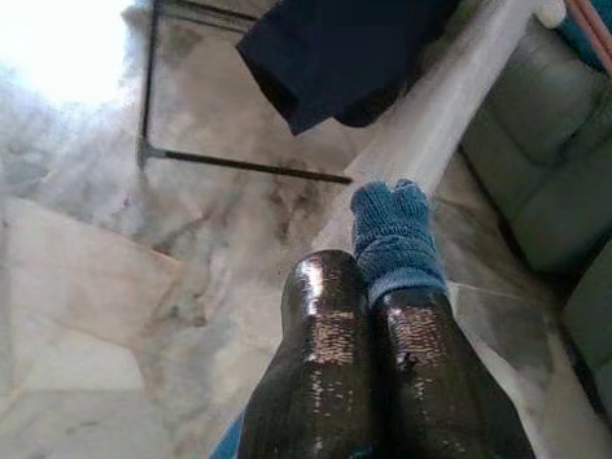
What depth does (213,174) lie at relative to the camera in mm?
1170

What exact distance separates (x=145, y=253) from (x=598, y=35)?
0.833 m

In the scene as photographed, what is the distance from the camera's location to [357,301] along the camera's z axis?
0.260 ft

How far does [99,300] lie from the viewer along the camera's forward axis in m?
0.874

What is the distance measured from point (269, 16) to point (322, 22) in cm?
5.0

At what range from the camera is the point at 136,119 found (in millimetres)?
1223

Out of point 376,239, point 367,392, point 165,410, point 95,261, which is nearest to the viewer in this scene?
point 367,392

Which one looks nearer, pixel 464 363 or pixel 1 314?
pixel 464 363

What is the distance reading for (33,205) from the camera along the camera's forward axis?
96.4 centimetres

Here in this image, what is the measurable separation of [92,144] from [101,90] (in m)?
0.208

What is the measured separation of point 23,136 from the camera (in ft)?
3.537

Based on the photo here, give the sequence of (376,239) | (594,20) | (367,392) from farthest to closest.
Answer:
(594,20), (376,239), (367,392)

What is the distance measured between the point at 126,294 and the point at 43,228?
0.199m

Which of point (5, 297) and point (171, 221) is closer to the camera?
point (5, 297)

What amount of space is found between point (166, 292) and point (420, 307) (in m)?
0.892

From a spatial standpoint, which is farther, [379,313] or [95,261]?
[95,261]

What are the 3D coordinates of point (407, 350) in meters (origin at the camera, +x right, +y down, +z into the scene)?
(0.013, 0.015, 0.065)

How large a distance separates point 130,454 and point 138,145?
628mm

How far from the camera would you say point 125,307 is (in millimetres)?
877

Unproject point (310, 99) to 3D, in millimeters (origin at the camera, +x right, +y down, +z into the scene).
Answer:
(4, -131, 532)

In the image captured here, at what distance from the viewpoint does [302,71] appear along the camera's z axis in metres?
0.509

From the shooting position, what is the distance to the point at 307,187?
48.71 inches

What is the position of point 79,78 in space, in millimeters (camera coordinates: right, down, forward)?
(-534, -356, 1267)
